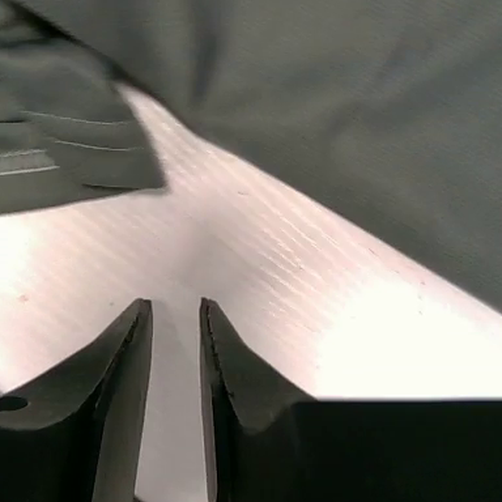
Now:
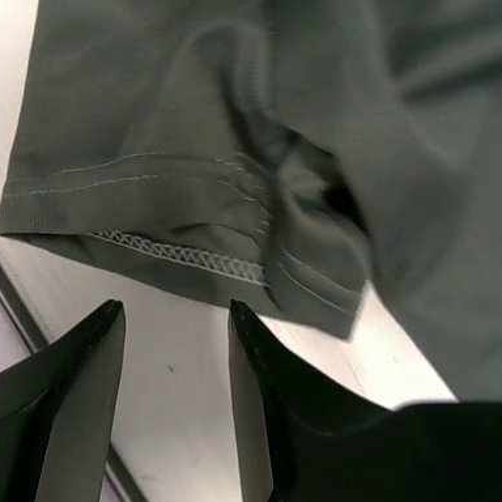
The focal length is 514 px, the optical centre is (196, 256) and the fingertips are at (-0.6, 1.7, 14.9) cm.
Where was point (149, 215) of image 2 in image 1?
out of view
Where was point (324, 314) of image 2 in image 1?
[122, 165]
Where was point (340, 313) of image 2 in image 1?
[135, 154]
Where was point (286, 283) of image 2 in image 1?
[64, 150]
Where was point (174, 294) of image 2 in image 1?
out of view
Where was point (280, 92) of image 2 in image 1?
out of view
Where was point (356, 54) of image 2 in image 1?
out of view
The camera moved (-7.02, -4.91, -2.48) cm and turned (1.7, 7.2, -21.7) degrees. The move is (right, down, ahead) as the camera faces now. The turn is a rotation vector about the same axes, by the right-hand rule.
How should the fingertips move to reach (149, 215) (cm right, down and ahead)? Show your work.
Match in image 1: out of view, so can't triangulate
Depth ≈ 16.5 cm
Right of the camera = (x - centre x) * depth / focal length = (149 - 196) * 16.5 / 514 = -1.5 cm
Down from the camera = (y - centre y) * depth / focal length = (215 - 256) * 16.5 / 514 = -1.3 cm
From the fingertips = (right, down, depth) - fingertips = (-1.5, -1.3, 16.5) - (-0.6, 1.7, 14.9) = (-0.9, -3.0, 1.6) cm
Between the fingers? no
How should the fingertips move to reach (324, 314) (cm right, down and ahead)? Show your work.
Match in image 1: (122, 165)
Lens distortion: small
Without the rotation = (122, 165) rotated by (-1.7, -7.2, 21.7) degrees = (94, 145)
Shift in x = 94 - 324 = -230 px
Pixels from centre = 94 - 196 = -102 px
Depth = (focal length * move right - pixels from centre * move ahead) / shift = (514 * (-7.02) - (-102) * (-2.48)) / (-230) = (-3608.28 - 252.96) / (-230) = -3861.24 / (-230) = 16.8 cm
Right of the camera = (x - centre x) * depth / focal length = (324 - 196) * 16.8 / 514 = 4.2 cm
Down from the camera = (y - centre y) * depth / focal length = (314 - 256) * 16.8 / 514 = 1.9 cm
From the fingertips = (right, down, depth) - fingertips = (4.2, 1.9, 16.8) - (-0.6, 1.7, 14.9) = (4.8, 0.2, 1.9) cm
Between the fingers? maybe
